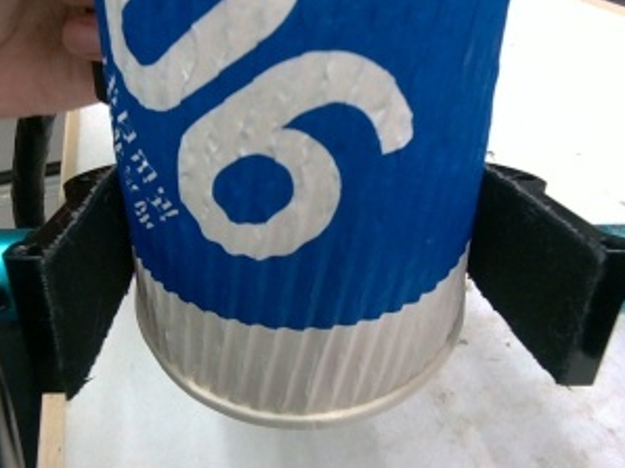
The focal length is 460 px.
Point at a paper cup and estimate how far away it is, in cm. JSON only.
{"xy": [300, 76], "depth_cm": 6.0}
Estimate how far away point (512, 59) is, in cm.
37.9
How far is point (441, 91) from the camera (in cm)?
6.3
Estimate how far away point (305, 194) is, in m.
0.067
